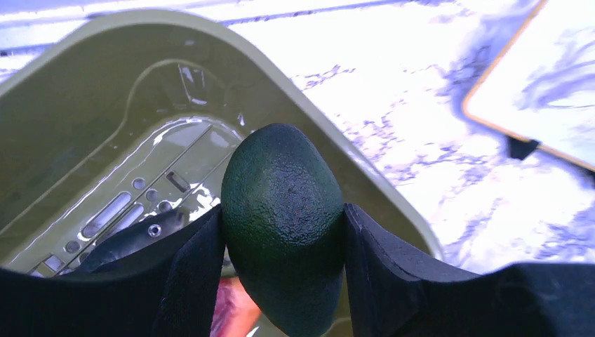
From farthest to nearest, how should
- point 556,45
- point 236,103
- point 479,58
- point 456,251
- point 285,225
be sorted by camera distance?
point 479,58, point 456,251, point 556,45, point 236,103, point 285,225

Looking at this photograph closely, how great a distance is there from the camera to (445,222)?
384 millimetres

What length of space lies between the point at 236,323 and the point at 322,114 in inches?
8.08

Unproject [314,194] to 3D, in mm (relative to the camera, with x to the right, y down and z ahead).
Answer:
(6, 9, 123)

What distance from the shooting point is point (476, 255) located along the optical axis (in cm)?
39.2

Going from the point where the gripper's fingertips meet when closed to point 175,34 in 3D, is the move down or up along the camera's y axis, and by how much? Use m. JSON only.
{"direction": "up", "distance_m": 0.097}

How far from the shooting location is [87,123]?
207 millimetres

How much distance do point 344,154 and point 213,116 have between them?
0.169 meters

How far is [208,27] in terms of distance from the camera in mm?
166

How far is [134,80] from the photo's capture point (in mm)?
205

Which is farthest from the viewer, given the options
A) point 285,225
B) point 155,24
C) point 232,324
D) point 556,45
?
point 556,45

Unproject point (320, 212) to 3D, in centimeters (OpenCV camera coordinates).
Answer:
(0.8, 1.6, 12.2)

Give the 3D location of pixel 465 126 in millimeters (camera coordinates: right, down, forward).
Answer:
(219, -61, 401)

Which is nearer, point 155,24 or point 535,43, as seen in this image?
point 155,24

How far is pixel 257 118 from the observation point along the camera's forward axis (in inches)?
9.51

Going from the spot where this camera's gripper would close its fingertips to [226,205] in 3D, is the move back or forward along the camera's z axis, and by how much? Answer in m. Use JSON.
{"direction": "back", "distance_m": 0.022}

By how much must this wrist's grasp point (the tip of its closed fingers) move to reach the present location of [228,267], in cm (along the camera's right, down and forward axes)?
(-6.1, 7.3, 14.1)

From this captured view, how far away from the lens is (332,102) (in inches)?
14.12

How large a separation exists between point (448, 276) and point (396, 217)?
133 mm

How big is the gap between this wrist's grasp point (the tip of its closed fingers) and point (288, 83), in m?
0.072

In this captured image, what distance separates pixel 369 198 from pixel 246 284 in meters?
0.102

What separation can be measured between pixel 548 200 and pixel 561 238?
0.058 metres

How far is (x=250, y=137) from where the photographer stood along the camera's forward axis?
13.6 centimetres

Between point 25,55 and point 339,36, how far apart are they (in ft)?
1.065

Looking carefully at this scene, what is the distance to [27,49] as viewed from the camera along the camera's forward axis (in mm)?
288

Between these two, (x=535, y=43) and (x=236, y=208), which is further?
(x=535, y=43)

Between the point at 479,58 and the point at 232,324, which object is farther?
the point at 479,58
